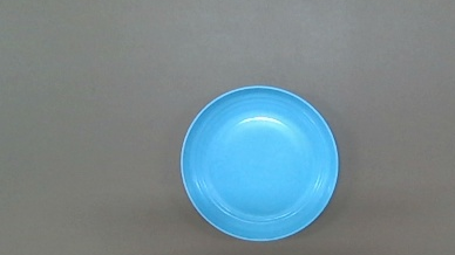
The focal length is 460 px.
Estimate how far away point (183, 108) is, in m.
0.579
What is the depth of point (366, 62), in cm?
57.5
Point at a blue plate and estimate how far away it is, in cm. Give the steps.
Position in the image: (259, 163)
Opposite edges: (181, 163), (338, 163)
Apparent span = 338 - 181 = 157 px
Real span ≈ 19.8 cm
Distance from the camera = focal length × real span / apparent span = 460 × 19.8 / 157 = 58.0 cm
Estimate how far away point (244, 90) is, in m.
0.558
